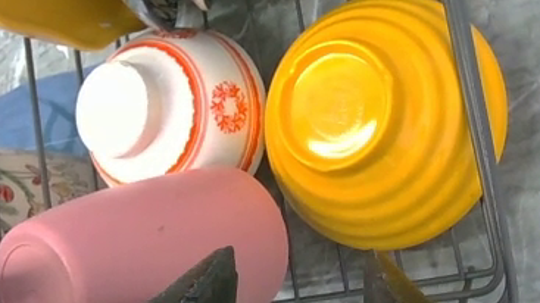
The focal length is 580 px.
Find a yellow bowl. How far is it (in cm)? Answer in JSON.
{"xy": [370, 149], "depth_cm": 23.8}
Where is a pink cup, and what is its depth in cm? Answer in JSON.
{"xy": [75, 266], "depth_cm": 19.2}
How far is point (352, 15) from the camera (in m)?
0.267
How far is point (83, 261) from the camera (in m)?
0.195
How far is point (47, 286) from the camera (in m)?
0.197
